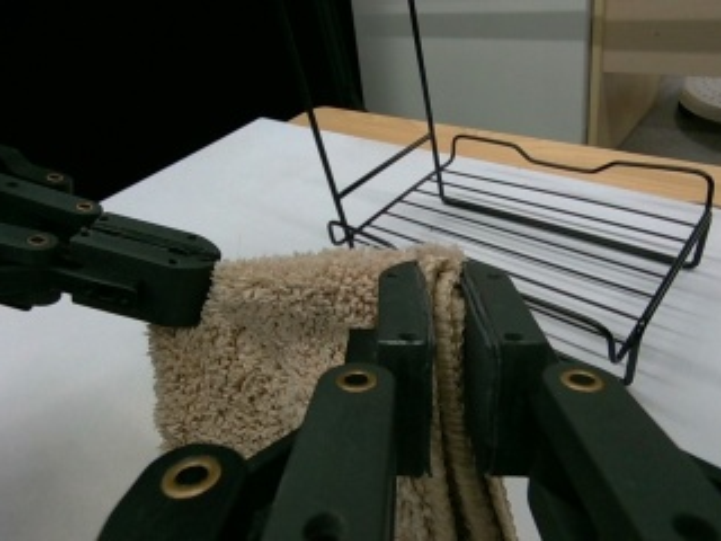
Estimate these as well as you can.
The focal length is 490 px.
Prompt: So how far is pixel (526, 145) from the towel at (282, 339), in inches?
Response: Roughly 17.6 inches

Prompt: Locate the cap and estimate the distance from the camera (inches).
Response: No cap visible

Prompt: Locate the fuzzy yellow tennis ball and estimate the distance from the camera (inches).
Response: No fuzzy yellow tennis ball in this image

